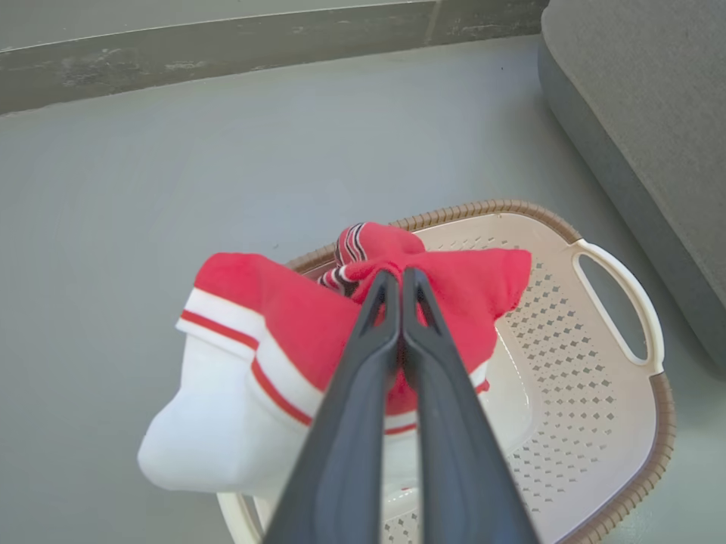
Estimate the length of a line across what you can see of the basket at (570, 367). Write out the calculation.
True size ≈ 22.0 cm
Edges: (492, 200), (634, 505)
Size in the image = √((634 - 492)² + (505 - 200)²) = 336 px
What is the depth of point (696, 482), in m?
0.375
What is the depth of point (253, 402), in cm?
11.8
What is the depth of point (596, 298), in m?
0.289
